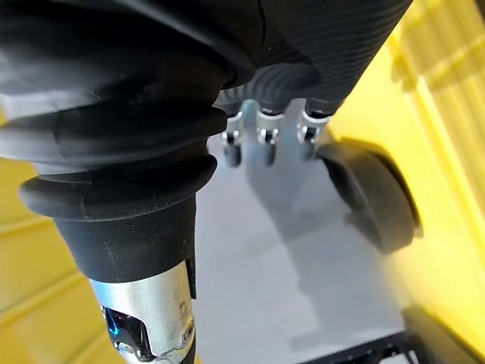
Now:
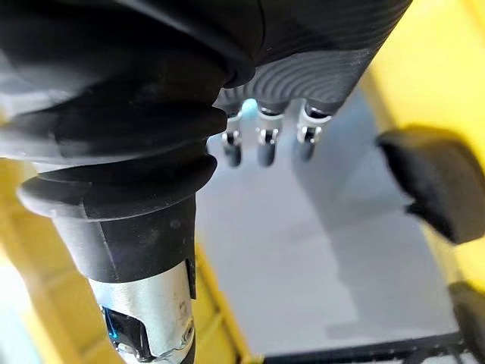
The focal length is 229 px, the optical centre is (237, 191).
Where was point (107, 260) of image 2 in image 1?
on the gripper
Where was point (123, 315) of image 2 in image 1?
on the gripper
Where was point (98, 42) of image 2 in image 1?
on the gripper
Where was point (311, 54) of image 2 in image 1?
on the gripper
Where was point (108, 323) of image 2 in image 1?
on the gripper
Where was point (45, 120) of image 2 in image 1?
on the gripper
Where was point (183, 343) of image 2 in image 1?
on the gripper
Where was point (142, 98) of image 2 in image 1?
on the gripper
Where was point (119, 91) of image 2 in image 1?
on the gripper
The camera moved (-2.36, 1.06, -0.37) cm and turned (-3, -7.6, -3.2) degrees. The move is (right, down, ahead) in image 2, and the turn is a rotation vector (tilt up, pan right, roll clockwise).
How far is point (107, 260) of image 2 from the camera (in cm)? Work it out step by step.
Same point in image 1: it moves with the camera, so can't triangulate
Depth: about 7.2 cm
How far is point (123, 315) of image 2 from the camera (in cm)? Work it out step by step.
Same point in image 1: it moves with the camera, so can't triangulate
Depth: about 8.3 cm
